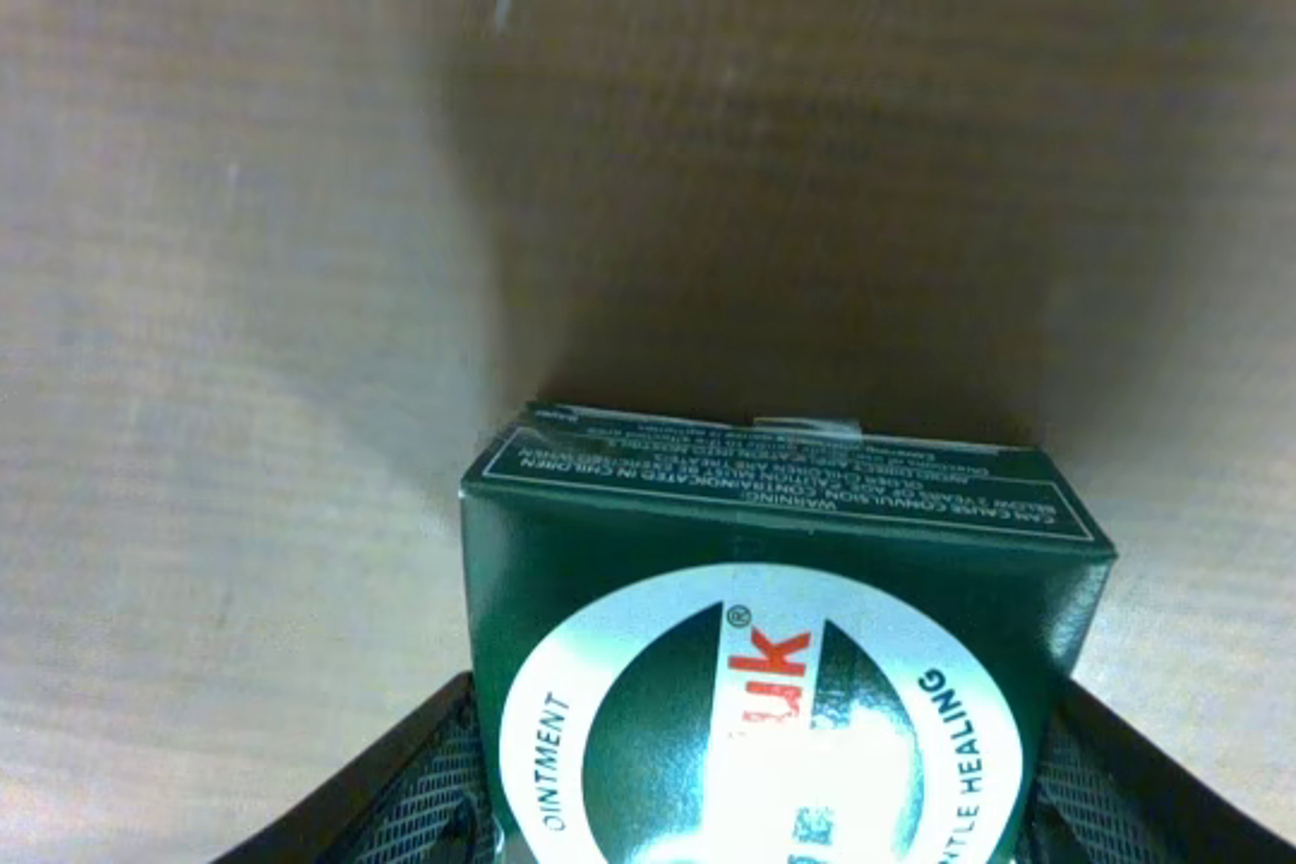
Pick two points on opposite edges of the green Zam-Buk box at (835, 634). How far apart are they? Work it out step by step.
True span ≈ 5.8 cm
Edges: (474, 634), (1083, 634)
Span in the image = 1083 - 474 = 609 px
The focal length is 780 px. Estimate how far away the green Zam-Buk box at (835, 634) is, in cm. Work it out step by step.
Distance from the camera = focal length · true span / span in the image = 780 · 5.8 / 609 = 7.4 cm
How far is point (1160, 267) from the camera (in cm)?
8.1
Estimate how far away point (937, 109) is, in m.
0.076
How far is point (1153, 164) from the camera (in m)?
0.077
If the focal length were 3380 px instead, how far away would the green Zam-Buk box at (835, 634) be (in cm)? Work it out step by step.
Distance from the camera = focal length · true span / span in the image = 3380 · 5.8 / 609 = 32.2 cm
